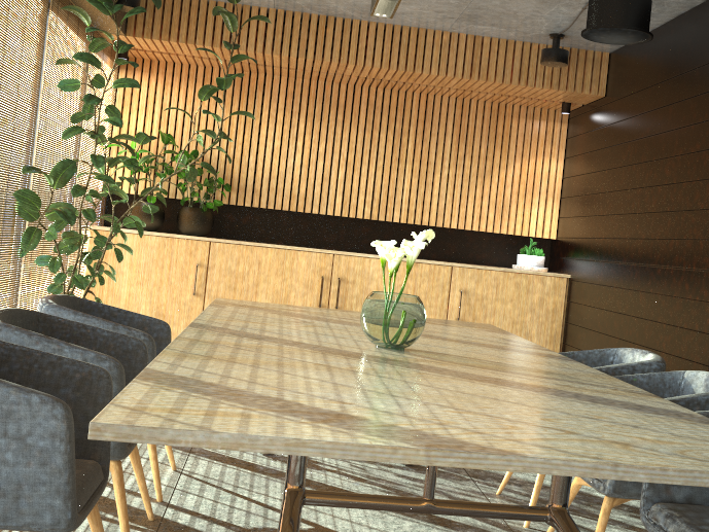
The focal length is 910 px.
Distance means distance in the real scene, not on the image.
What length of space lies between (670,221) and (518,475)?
2.54 metres

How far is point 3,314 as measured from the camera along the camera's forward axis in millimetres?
3873

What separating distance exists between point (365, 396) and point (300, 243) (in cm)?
734

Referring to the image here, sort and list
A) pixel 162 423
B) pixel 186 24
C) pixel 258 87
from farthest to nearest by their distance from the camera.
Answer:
pixel 258 87
pixel 186 24
pixel 162 423

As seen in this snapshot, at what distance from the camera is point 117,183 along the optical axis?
823 centimetres

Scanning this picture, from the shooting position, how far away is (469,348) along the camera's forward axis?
4.39m

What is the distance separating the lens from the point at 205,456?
558 cm

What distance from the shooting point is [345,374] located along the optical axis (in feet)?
10.3

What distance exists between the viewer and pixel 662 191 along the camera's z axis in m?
7.30

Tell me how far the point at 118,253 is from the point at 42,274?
2.44 feet

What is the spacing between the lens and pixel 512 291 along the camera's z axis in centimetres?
939

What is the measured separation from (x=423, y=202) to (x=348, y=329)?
555cm

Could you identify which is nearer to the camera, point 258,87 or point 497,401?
point 497,401

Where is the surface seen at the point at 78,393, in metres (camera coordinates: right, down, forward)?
(-1.00, 0.46, 3.35)

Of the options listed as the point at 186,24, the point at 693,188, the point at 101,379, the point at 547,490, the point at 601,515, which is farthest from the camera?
the point at 186,24

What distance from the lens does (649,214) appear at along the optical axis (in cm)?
751

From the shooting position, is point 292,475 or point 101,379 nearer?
point 292,475

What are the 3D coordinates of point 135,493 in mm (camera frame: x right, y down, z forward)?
(-1107, 1149, 4698)

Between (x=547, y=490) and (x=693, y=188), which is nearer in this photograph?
(x=547, y=490)

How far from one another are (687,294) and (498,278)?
2.87m

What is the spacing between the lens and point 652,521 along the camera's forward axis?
3.43 metres

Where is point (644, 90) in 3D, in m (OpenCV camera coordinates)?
(2.54, -1.54, 7.87)

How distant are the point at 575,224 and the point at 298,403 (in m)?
7.38
